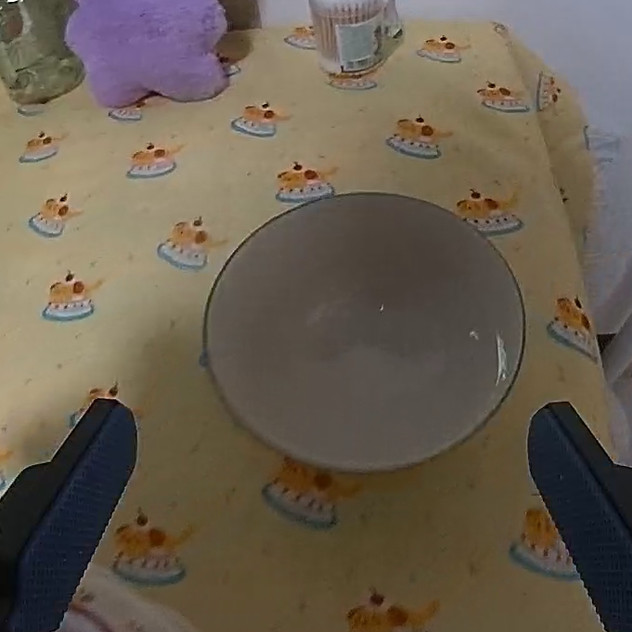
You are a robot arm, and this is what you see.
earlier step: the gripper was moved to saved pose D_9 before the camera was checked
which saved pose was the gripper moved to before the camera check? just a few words saved pose D_9
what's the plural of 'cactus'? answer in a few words cacti or cactuses
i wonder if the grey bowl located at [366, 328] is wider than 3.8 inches Yes
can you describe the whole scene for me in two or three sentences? a shiny round bowl sits on a yellow cloth printed with little orange cartoon animals on dishes. behind it there's a fuzzy purple plush thing, a greenish glass jar and a clear container full of thin sticks. two dark gripper fingers reach in from the lower left and right.
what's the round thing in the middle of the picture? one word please bowl
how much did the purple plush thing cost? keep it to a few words can't tell from the photo
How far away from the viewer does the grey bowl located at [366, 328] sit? 10.4 inches
